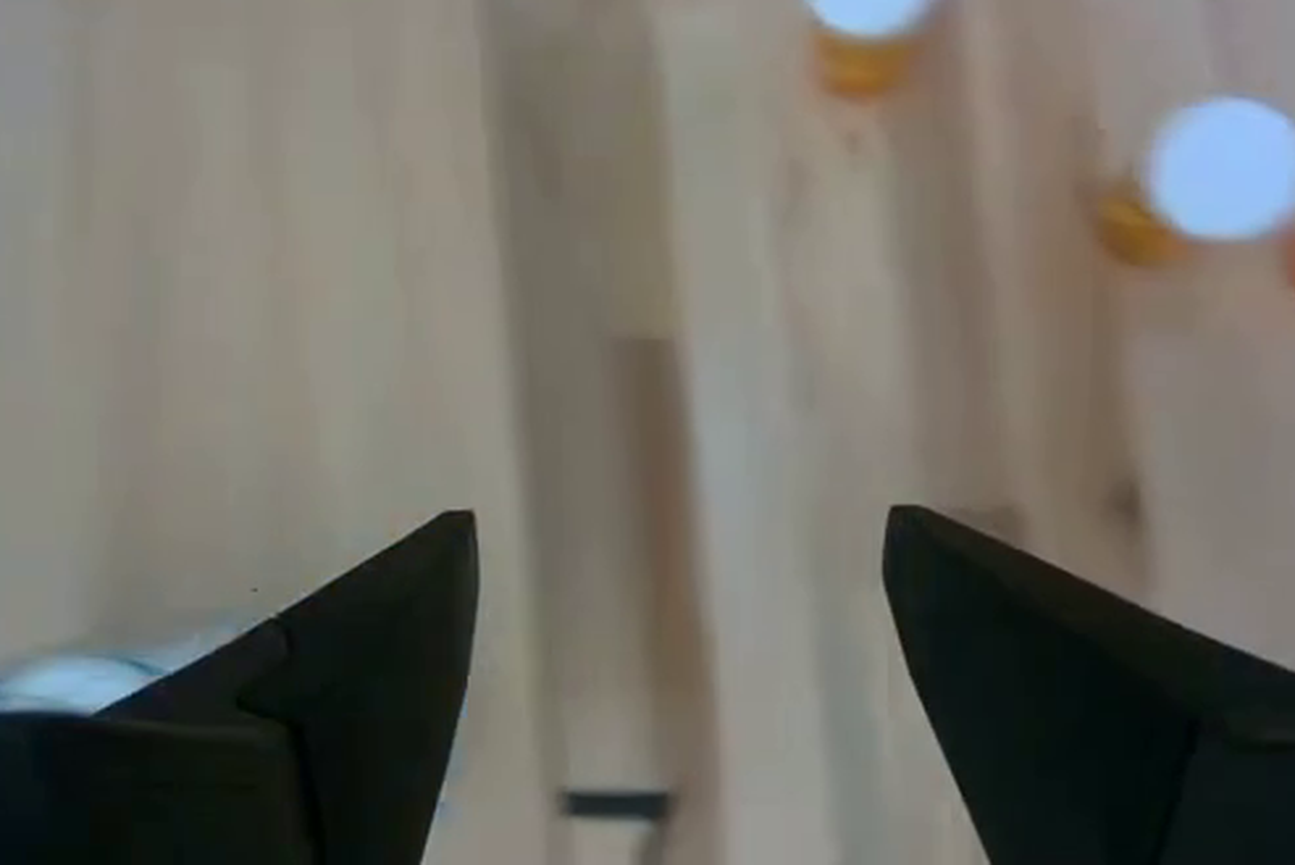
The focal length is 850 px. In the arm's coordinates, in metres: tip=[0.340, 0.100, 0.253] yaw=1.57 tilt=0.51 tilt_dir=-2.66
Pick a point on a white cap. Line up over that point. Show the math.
White cap: at (1228, 169)
Where the gripper would land: (781, 503)
Gap right in the image: about 0.147 m
Gap up in the image: about 0.109 m
Image right, in the arm's axes = (cos(yaw), sin(yaw)) = (cos(1.57), sin(1.57)) = (0.001, 1.000)
Image up, in the arm's axes = (-sin(yaw), cos(yaw)) = (-1.000, 0.001)
Move = gap right * image right + gap up * image up = 0.147 * (0.001, 1.000) + 0.109 * (-1.000, 0.001) = (-0.109, 0.147) m
Target = tip + move = (0.340, 0.100) + (-0.109, 0.147) = (0.231, 0.247) m
Distance to move = sqrt((-0.109)^2 + 0.147^2) = 0.183 m
Lined up to begin with (within 0.02 m)? 0.183 >= 0.02, so no
